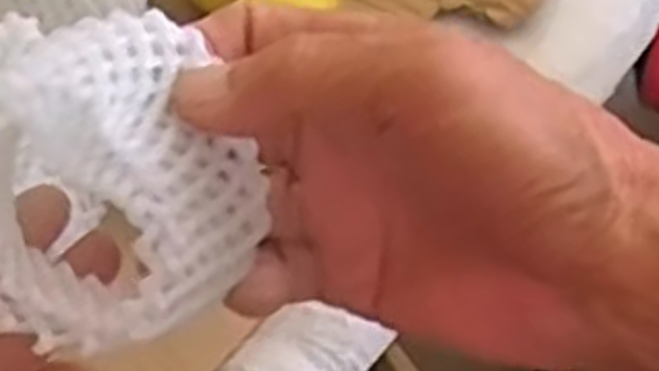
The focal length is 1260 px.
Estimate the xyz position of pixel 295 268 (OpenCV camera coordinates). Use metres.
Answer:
(-0.010, 0.024, 0.365)

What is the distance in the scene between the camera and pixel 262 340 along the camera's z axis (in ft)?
1.542

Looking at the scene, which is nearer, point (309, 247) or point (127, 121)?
point (127, 121)

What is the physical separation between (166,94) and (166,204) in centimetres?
3.2

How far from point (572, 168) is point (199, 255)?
9.3 cm

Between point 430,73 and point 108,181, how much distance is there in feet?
0.263

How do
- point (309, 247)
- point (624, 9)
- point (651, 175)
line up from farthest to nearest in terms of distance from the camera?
1. point (624, 9)
2. point (309, 247)
3. point (651, 175)

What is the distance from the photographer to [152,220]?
29.9cm

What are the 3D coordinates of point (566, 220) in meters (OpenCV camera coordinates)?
(0.056, 0.008, 0.298)

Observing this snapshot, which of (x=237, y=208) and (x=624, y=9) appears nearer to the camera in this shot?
(x=237, y=208)

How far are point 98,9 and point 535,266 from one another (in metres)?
0.286

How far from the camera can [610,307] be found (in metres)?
0.304

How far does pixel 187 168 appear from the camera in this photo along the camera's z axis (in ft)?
1.041

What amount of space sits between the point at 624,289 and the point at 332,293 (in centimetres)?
9.4

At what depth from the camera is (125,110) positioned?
0.307m

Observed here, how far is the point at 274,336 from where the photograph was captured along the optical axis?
1.543 ft

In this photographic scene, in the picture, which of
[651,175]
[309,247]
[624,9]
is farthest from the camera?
[624,9]

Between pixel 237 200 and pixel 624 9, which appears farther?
pixel 624 9

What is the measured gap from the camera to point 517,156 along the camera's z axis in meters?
0.296

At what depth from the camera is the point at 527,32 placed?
23.03 inches

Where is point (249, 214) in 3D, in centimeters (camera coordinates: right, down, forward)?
(-2.1, 0.8, 33.5)

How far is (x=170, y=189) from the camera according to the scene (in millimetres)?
308
